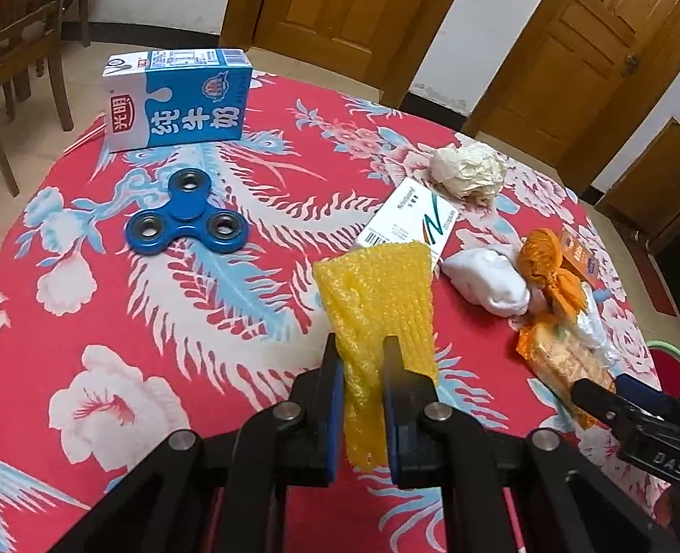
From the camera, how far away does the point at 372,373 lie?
0.346 ft

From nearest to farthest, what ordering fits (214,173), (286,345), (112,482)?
(112,482), (286,345), (214,173)

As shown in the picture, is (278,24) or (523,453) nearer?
(523,453)

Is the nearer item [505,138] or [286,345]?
[286,345]

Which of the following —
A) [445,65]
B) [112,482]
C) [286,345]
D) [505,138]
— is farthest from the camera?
[505,138]

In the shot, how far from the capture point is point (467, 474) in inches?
2.15

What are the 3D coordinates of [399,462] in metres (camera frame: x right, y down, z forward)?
(0.012, 0.040, 0.066)

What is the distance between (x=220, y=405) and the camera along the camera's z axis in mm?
144

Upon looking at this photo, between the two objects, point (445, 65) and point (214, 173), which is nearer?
point (214, 173)

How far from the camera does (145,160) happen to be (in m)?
0.21

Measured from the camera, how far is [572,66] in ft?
4.49

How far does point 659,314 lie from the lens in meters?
1.45

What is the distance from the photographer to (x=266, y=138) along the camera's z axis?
0.26m

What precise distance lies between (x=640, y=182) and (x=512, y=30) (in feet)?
4.61

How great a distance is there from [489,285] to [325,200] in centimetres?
12.4

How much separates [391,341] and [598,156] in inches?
90.30

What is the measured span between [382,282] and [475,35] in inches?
65.50

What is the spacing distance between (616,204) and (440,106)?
1.47 meters

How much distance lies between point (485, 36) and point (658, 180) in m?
1.61

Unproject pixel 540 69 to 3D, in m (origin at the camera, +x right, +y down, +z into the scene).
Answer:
(1.105, -1.150, 1.439)

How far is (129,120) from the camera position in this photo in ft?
0.63

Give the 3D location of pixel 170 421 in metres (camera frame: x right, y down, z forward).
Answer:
(-0.076, 0.065, 0.132)

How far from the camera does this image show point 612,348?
196 millimetres
